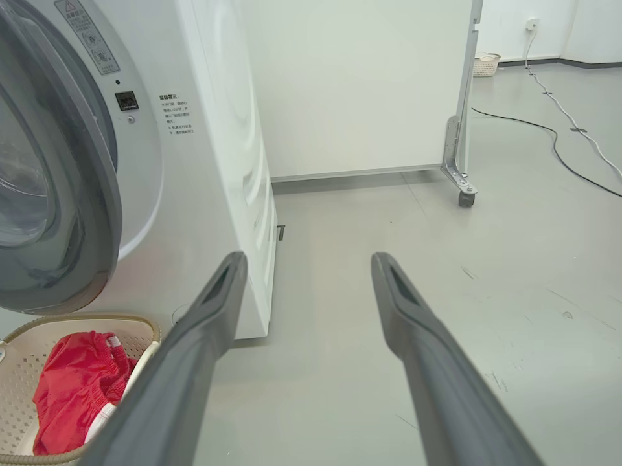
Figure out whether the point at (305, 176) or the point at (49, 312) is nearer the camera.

point at (49, 312)

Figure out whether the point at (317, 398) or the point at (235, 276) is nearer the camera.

point at (235, 276)

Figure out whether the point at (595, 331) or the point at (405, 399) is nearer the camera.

point at (405, 399)

